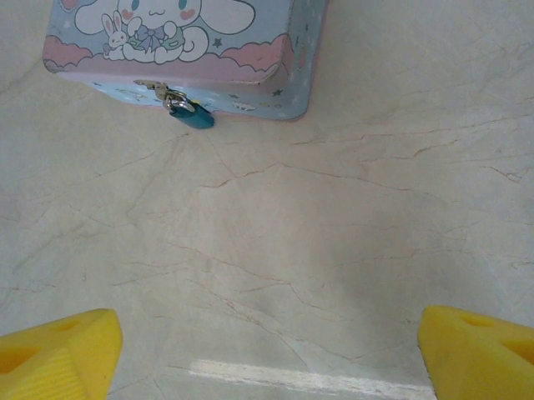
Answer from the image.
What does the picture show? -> It shows a padlocked pastel cartoon box on a marbled surface, with a gripper's yellow fingers at the lower corners.
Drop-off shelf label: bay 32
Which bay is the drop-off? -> The drop-off is bay 32.
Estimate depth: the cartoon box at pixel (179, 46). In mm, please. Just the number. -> 186
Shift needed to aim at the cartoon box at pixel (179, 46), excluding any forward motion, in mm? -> 50 to the left, 70 up
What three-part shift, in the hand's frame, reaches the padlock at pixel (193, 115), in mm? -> 52 to the left, 24 up, 172 forward
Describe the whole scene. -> A pale, marbled surface with thin reddish-brown veins fills most of the view. At the top left is a pastel box with a white cartoon character on it and a small teal padlock on its clasp. Two yellow gripper fingers reach in from the lower corners.
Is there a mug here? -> No, there is no mug in view.
